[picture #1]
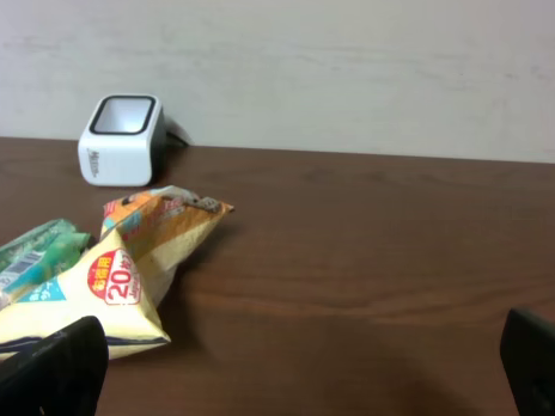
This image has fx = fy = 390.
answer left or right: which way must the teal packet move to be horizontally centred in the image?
Right.
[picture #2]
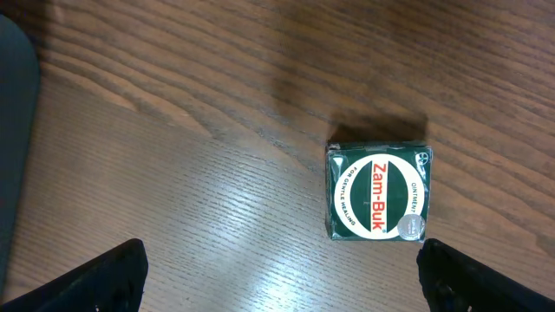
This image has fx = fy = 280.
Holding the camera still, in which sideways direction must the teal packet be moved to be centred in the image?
Left.
